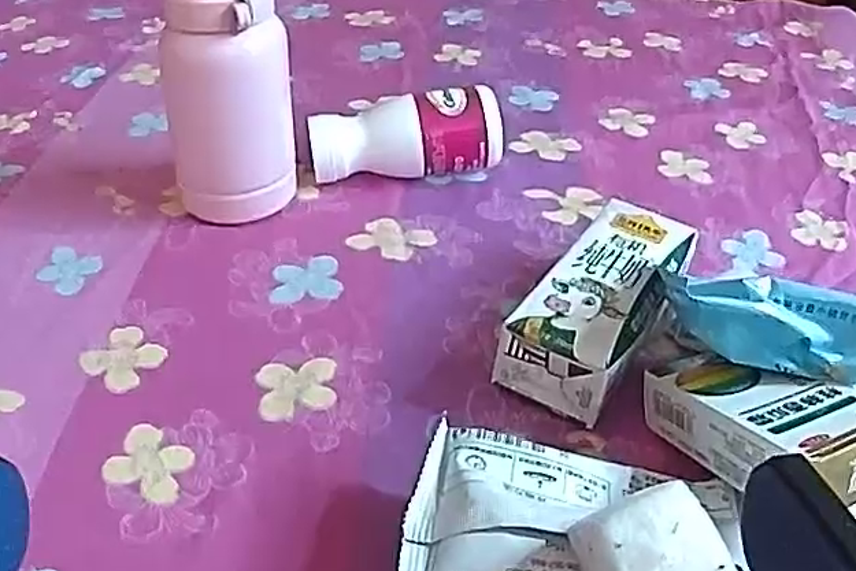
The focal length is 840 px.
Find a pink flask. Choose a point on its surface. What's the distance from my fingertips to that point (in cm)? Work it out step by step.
Where the fingertips would meet: pixel (376, 439), depth ≈ 13.1 cm
Pink flask: pixel (225, 48), depth ≈ 40.2 cm
Ahead = object depth - fingertip depth = 40.2 - 13.1 = 27.1 cm
Right of the fingertips ≈ -7.5 cm
Down from the fingertips ≈ -11.9 cm
Total distance = sqrt(ahead^2 + right^2 + down^2) = sqrt(27.1^2 + (-7.5)^2 + (-11.9)^2) = 30.5 cm
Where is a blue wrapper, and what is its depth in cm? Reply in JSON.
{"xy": [758, 321], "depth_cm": 28.2}
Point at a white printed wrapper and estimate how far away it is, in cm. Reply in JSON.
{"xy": [491, 512], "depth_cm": 24.8}
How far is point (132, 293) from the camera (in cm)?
40.6
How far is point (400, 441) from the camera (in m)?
0.327
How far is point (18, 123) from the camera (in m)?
0.565
